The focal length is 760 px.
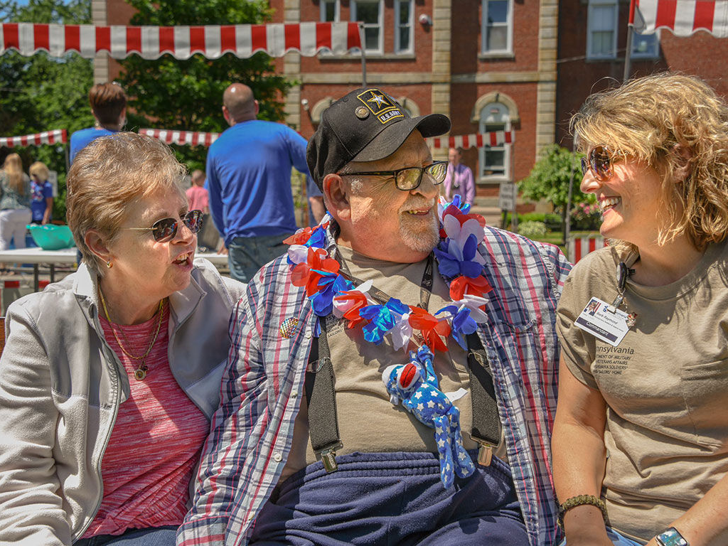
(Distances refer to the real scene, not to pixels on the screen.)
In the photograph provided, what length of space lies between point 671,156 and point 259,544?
1.65 meters

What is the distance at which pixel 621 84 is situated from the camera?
2.35 metres

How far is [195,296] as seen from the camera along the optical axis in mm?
2588

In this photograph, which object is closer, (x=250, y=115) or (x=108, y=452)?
(x=108, y=452)

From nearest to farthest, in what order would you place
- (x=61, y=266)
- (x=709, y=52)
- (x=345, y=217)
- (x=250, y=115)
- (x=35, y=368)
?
(x=35, y=368)
(x=345, y=217)
(x=250, y=115)
(x=61, y=266)
(x=709, y=52)

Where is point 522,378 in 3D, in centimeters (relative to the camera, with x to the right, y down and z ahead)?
(52, 34, 246)

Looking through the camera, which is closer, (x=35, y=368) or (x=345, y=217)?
(x=35, y=368)

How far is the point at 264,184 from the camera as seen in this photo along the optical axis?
581 cm

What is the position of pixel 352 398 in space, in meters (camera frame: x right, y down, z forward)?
(-0.04, 0.40, 2.40)

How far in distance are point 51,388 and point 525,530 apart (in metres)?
1.49

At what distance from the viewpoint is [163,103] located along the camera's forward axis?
23.2 m

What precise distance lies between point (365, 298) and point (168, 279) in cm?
63

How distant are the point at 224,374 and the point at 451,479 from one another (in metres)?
0.83

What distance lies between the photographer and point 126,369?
8.03 ft

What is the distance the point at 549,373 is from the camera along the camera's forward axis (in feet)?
8.30

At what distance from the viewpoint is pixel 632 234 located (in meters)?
2.13

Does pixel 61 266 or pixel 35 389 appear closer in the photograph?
pixel 35 389

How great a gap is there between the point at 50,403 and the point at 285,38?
23.1 ft

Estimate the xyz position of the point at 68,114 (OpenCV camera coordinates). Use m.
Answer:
(-13.12, -7.06, 33.74)

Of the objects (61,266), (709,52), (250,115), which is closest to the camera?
(250,115)

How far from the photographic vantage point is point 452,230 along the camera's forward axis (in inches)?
103

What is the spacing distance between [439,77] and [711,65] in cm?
919

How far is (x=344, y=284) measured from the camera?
256cm
